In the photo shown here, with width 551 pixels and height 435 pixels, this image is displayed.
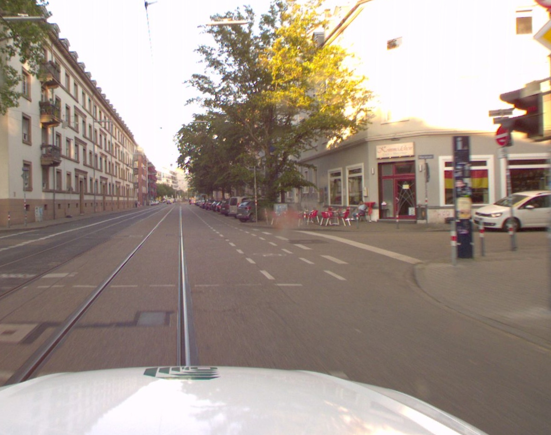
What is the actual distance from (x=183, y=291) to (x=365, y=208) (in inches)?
787

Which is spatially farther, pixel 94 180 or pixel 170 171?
pixel 94 180

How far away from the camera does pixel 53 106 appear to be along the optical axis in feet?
103

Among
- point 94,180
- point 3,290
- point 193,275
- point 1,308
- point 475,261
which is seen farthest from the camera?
point 94,180

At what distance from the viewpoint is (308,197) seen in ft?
127

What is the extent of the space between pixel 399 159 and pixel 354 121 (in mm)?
3148

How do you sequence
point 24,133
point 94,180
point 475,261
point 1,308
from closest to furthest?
point 1,308 < point 475,261 < point 24,133 < point 94,180

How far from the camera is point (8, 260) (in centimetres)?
1082

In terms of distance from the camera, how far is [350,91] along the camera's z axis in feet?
81.3

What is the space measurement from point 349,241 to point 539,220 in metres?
9.74

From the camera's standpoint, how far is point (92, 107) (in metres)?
50.8

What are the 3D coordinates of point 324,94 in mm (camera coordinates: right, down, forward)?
(2338, -6622, 25331)

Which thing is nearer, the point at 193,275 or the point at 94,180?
the point at 193,275

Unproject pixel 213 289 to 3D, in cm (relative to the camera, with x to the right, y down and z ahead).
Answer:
(-112, 120, 762)

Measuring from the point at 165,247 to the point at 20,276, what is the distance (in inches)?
230

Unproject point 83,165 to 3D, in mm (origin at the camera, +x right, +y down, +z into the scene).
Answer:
(-21129, -5532, 46012)

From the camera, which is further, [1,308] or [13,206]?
[13,206]

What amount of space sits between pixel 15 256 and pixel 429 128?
2057 centimetres

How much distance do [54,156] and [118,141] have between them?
4329 cm

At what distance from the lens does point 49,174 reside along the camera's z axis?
3293 cm

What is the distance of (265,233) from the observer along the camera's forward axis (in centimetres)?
1969

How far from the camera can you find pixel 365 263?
1134 cm

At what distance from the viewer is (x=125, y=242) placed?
51.5 ft
